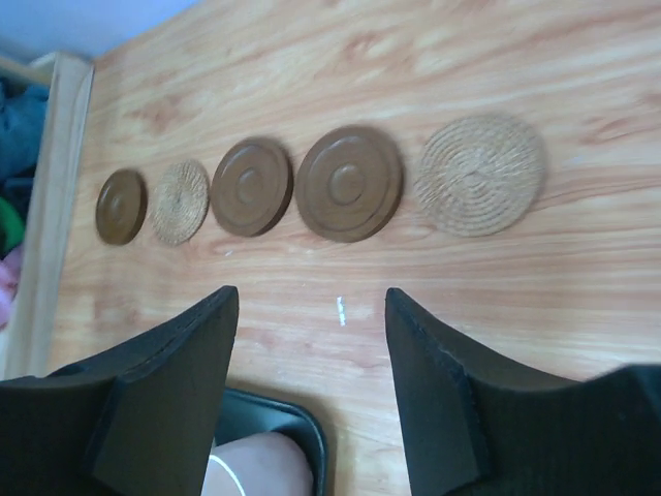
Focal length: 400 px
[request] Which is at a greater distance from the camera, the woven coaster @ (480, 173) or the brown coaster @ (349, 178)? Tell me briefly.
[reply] Farther: the brown coaster
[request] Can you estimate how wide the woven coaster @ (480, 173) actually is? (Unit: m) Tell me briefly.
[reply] About 0.092 m, judging by the image.
